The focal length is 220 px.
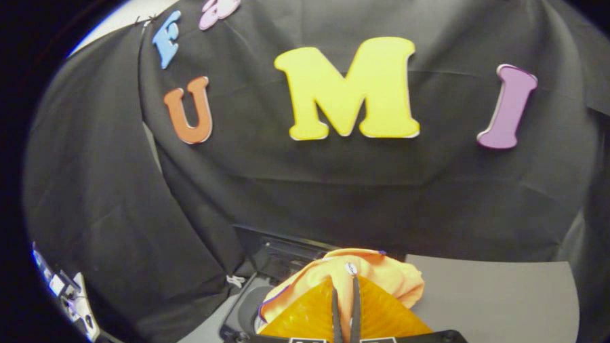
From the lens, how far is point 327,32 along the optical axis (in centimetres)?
45.2

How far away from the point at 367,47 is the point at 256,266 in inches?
29.22

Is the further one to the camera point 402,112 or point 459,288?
point 402,112

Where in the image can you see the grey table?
(499, 312)

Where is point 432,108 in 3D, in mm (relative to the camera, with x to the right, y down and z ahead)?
(301, -188, 450)

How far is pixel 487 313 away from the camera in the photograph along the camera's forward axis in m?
0.159

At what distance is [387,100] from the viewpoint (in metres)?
0.485

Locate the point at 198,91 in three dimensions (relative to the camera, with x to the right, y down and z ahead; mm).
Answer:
(-450, -378, 750)

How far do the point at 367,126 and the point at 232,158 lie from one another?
1.755 ft

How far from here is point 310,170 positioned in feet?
2.320

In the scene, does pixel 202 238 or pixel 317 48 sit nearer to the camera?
pixel 317 48

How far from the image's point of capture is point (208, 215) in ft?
3.813

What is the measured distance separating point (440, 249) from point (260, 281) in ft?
2.253

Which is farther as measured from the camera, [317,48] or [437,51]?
[317,48]

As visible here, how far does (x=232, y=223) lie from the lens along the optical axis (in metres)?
1.105

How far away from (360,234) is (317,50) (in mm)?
735

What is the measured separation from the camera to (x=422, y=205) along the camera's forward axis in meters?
0.616

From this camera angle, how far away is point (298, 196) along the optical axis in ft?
2.636

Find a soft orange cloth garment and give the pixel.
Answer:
(377, 270)
